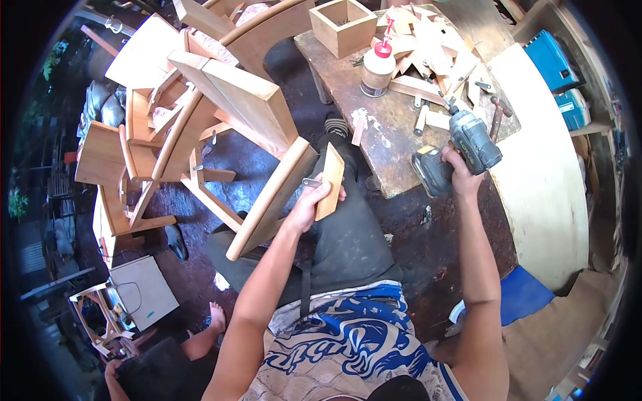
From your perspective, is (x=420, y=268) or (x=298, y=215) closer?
(x=298, y=215)

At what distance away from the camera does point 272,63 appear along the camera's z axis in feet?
3.52

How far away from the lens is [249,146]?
1085 mm

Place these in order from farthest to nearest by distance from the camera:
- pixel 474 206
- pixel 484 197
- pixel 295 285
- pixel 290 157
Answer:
pixel 484 197 → pixel 295 285 → pixel 290 157 → pixel 474 206

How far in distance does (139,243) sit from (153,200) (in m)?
0.50

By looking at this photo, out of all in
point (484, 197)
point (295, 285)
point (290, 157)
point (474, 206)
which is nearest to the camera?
point (474, 206)

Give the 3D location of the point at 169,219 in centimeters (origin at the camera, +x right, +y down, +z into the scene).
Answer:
(-108.0, 6.2, 114.8)

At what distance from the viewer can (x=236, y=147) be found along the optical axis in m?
1.09

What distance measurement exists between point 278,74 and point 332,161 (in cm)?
105.8

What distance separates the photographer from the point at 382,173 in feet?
1.66

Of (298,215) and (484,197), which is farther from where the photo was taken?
(484,197)

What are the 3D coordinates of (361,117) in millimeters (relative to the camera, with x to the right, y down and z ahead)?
(100, -244, 495)

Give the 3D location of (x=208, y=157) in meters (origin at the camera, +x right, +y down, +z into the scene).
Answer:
(-0.744, -0.344, 1.149)

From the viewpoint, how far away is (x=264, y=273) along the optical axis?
1.210 feet

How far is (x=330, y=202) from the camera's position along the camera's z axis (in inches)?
15.85

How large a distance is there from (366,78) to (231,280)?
66.0 cm

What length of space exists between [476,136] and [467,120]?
0.03 m

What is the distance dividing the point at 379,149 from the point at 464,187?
25.5 cm

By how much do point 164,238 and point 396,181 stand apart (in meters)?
1.69

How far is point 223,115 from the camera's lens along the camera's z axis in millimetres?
637

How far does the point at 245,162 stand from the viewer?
1105 mm

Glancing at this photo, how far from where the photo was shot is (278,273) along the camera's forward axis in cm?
38.5

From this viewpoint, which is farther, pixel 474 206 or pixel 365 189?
pixel 365 189
